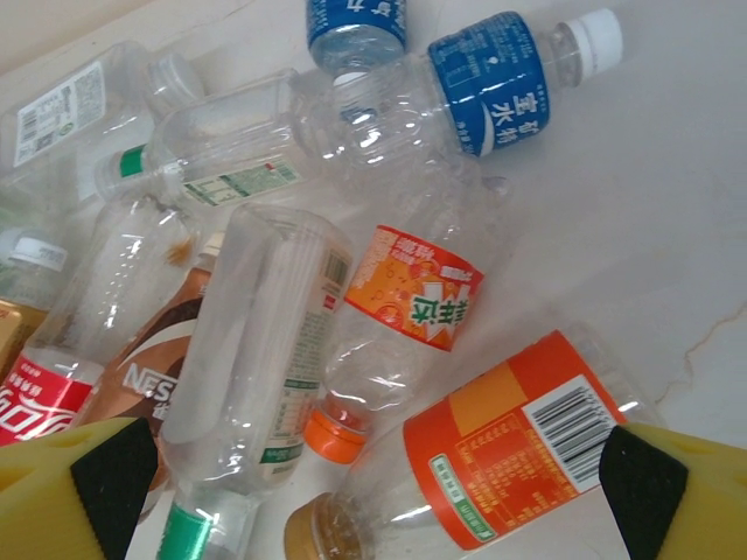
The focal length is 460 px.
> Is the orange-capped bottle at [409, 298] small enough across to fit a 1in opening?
Nope
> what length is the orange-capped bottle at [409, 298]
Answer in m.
0.154
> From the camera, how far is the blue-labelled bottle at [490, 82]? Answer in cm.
21.6
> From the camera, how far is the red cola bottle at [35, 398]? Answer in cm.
24.5
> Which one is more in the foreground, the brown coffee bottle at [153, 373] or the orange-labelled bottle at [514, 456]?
orange-labelled bottle
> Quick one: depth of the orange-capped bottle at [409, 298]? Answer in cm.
20.0
